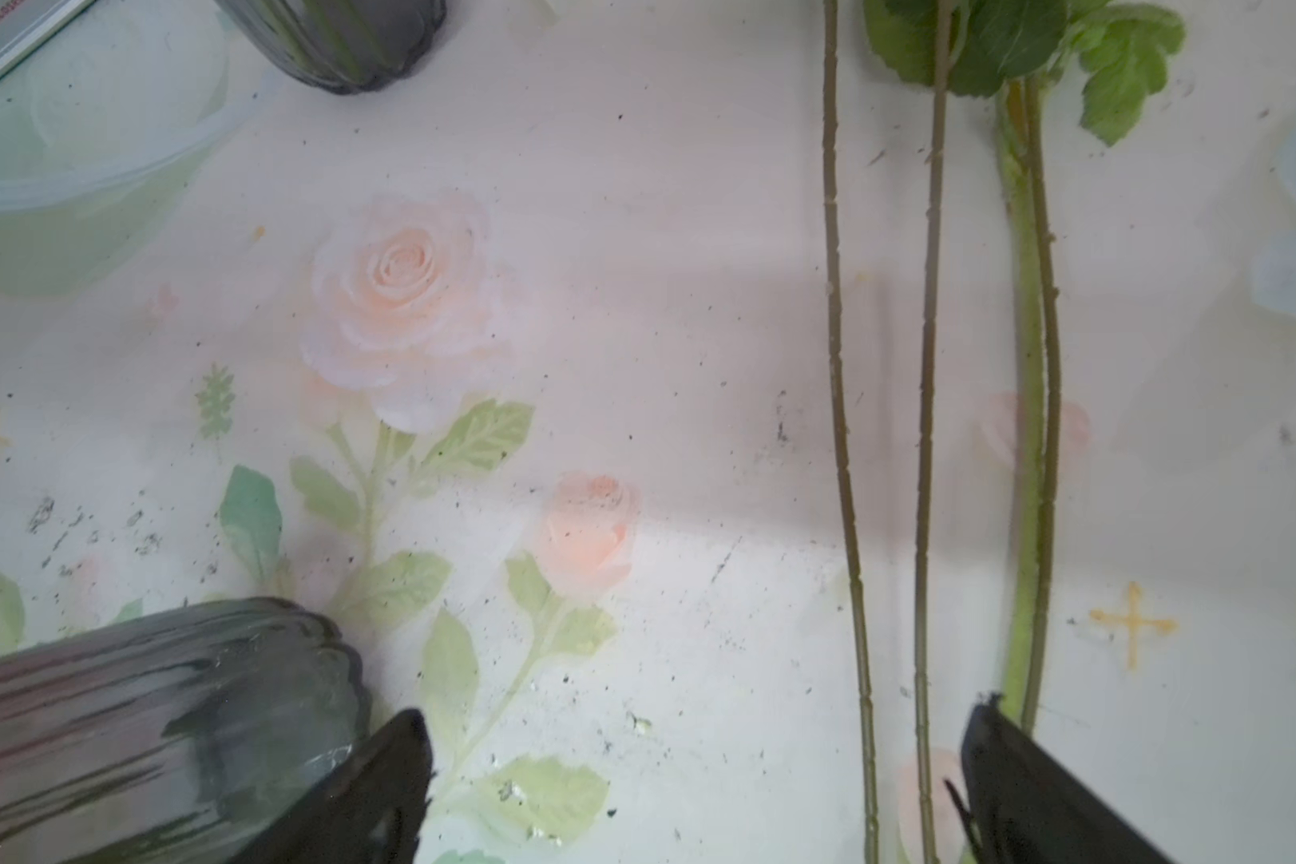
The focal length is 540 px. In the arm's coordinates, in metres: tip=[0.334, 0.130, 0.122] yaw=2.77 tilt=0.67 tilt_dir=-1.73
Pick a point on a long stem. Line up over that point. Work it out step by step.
Long stem: at (869, 736)
Spot straight below the gripper: (745, 626)
Error right in the image ~ 0.044 m
Error up in the image ~ -0.033 m
Image right, in the arm's axes = (cos(yaw), sin(yaw)) = (cos(2.77), sin(2.77)) = (-0.932, 0.363)
Image up, in the arm's axes = (-sin(yaw), cos(yaw)) = (-0.363, -0.932)
Move = error right * image right + error up * image up = 0.044 * (-0.932, 0.363) + (-0.033) * (-0.363, -0.932) = (-0.029, 0.047) m
Target = tip + move = (0.334, 0.130) + (-0.029, 0.047) = (0.305, 0.177) m
Distance to move = sqrt((-0.029)**2 + 0.047**2) = 0.055 m
Lined up to begin with (within 0.02 m)? 0.055 >= 0.02, so no
